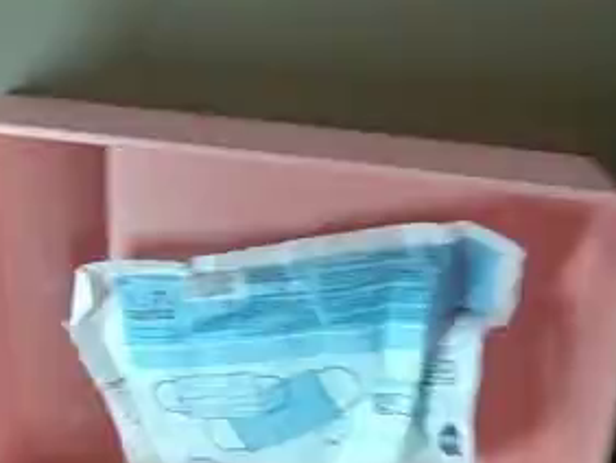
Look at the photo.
(1) So how far away from us is point x=9, y=424 in this picture? Measure in m. Number only.
Solution: 0.485
(2) Give the depth of point x=25, y=459 relative to the camera. Measure in m. Number only.
Solution: 0.497
(3) camera to point x=143, y=12 distance pls
Measure in m. Number only.
Solution: 0.413
(4) Could you estimate how far point x=3, y=247 is from the camera? Measure in m. Number only.
Solution: 0.465
(5) Determine whether point x=95, y=367 is positioned at a distance of less than 0.8 m from the camera. Yes or no?
Solution: Yes.
(6) Tell me the distance from the viewpoint to point x=173, y=33. Measure in m. Number only.
Solution: 0.413
